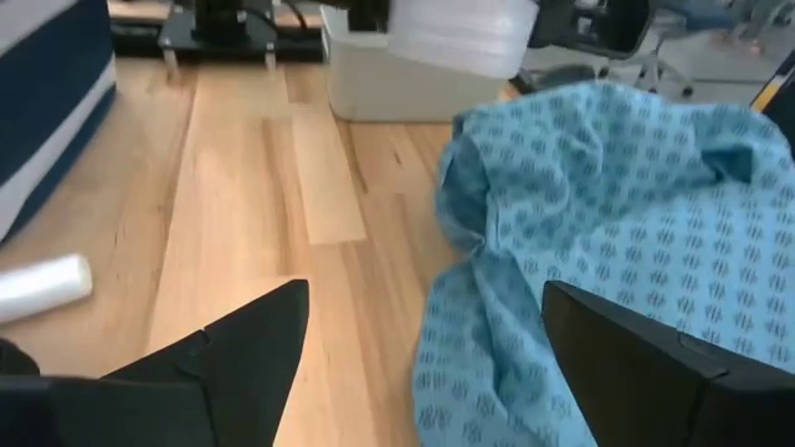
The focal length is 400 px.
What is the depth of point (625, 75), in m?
3.067
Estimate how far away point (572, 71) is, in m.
0.490
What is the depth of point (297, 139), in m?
0.374
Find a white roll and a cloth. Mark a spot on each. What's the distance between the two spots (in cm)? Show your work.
White roll: pixel (47, 284), depth ≈ 20.9 cm
Cloth: pixel (616, 191), depth ≈ 29.4 cm
Difference in the image plane ≈ 35.2 cm
Depth difference = 29.4 − 20.9 = 8.5 cm
Total distance = √(difference in the image plane² + depth difference²) = √(35.2² + 8.5²) = 36.2 cm
